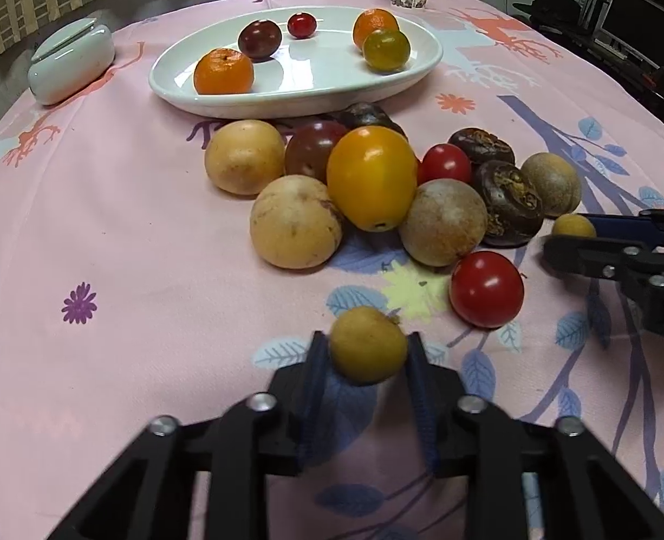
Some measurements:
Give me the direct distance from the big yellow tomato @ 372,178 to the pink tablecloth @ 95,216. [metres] Best guess: 0.176 metres.
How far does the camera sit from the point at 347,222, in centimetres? 16.5 centimetres.
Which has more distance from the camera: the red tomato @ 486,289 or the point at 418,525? the red tomato @ 486,289
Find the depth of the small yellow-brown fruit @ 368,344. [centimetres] 10.7 centimetres, roughly.
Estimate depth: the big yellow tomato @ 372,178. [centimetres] The camera is 11.9 centimetres from the big yellow tomato @ 372,178.
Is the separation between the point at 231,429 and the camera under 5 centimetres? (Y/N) N.
